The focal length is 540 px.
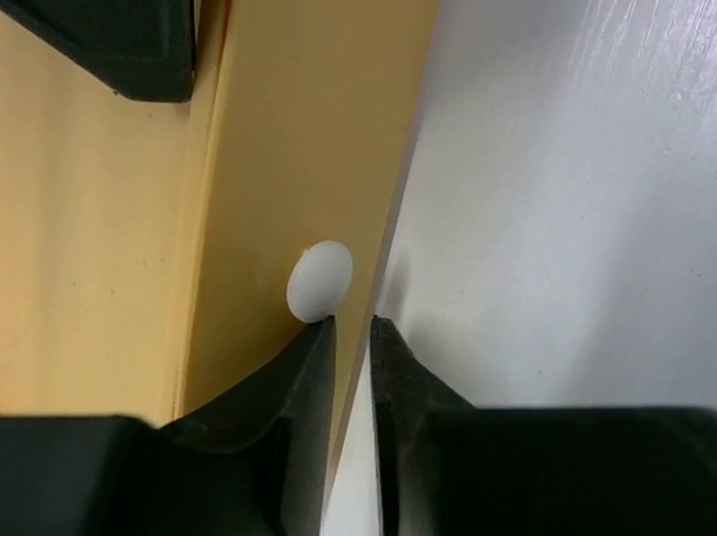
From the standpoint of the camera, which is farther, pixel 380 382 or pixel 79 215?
pixel 79 215

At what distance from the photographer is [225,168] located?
0.345 feet

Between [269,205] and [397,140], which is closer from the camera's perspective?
[269,205]

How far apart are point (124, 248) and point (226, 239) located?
34 mm

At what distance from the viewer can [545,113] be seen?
136 millimetres

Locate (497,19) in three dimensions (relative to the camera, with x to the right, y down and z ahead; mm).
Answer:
(37, -65, 139)

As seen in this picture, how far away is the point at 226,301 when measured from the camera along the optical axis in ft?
0.39

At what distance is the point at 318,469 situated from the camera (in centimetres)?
11.5

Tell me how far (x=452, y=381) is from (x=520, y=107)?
0.08m

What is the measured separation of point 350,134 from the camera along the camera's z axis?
13.0 centimetres

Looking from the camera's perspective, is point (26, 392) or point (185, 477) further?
point (26, 392)

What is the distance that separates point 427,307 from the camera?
0.543 ft

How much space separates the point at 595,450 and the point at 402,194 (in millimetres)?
135

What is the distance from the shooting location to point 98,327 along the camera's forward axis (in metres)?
0.14

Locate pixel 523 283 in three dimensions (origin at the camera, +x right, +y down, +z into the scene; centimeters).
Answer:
(4.5, 0.4, 14.6)

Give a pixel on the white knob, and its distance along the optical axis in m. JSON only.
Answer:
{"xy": [319, 278], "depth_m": 0.138}

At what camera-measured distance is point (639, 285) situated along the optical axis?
13.0 cm

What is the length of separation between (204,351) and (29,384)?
3.48 inches
